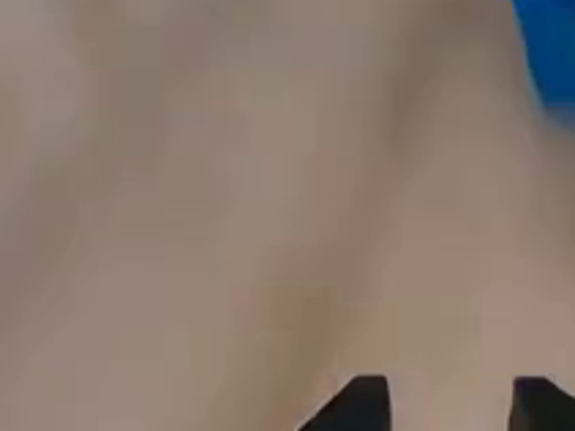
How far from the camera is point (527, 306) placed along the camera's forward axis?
0.285 m

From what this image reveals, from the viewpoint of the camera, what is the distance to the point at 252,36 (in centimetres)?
42.7

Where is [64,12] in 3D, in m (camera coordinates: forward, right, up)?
(0.466, -0.111, 0.102)

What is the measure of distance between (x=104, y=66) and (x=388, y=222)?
0.568 feet

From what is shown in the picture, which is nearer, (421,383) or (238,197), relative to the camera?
(421,383)

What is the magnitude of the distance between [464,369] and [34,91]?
246 mm

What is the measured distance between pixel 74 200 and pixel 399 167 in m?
0.127

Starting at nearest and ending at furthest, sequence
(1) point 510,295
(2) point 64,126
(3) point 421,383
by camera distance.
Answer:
(3) point 421,383 < (1) point 510,295 < (2) point 64,126

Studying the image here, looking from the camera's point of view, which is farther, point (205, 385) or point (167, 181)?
point (167, 181)

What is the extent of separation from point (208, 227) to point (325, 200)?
0.147 feet

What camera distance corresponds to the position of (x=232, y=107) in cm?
38.9

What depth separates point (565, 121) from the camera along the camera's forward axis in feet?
1.155

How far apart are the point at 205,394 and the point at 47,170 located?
5.48 inches

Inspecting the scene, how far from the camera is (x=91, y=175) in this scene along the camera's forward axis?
0.366m

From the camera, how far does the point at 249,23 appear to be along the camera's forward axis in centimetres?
43.6

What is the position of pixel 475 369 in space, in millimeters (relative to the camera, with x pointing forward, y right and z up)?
(271, 59, -48)

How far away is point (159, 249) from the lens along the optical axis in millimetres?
330

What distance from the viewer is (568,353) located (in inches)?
10.64

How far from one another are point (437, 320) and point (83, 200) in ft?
0.495

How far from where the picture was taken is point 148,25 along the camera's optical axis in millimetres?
447

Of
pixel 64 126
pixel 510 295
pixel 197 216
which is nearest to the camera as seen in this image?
pixel 510 295

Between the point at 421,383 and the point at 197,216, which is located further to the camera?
the point at 197,216

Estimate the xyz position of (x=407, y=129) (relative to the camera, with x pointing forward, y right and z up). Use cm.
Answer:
(36.2, 5.0, 3.5)
